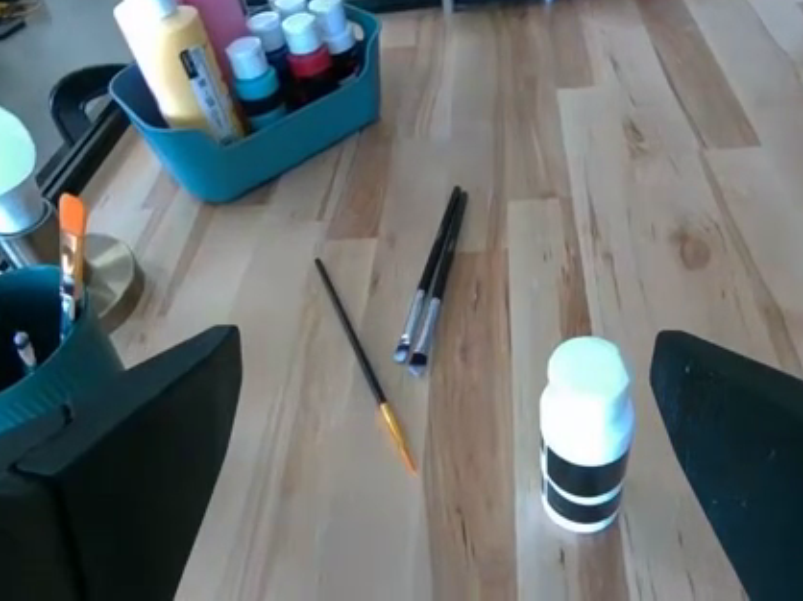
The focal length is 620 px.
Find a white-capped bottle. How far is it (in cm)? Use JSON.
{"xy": [584, 400], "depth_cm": 20.7}
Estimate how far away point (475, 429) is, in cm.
31.2
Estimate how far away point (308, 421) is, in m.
0.332
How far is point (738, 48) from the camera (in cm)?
52.5
